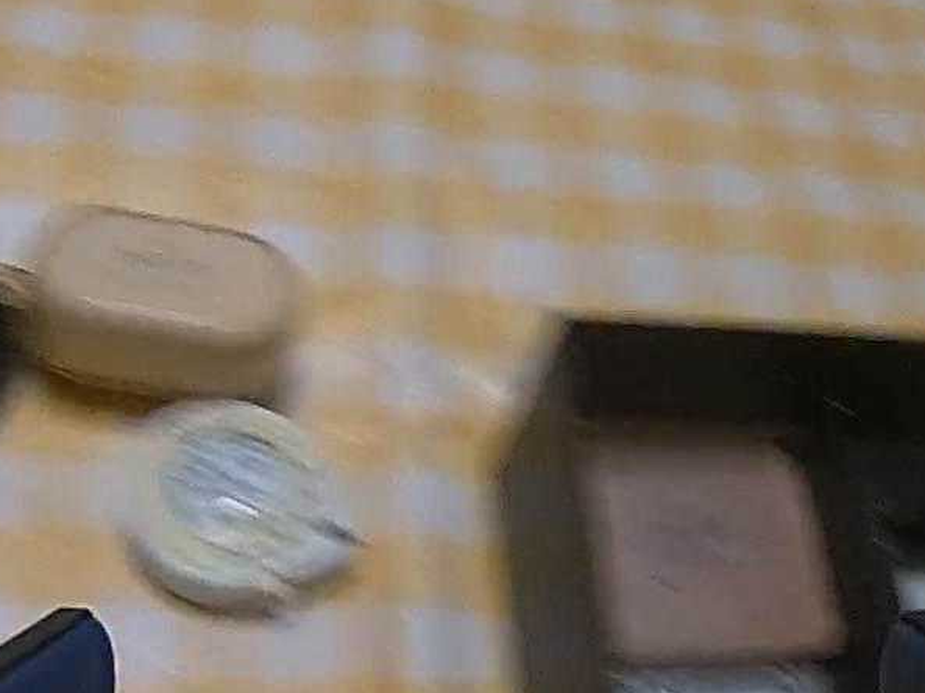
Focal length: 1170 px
> Were the beige case located at (x=166, y=298) exchanged with an item placed at the very middle of the picture, in which direction, left or right, would the item be carried? Answer in JSON.
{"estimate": "left"}
> Taking x to grow rightward, would the offset dx = x_centre - x_object for the beige case located at (x=166, y=298) be negative or positive? Answer in JSON.
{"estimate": "positive"}
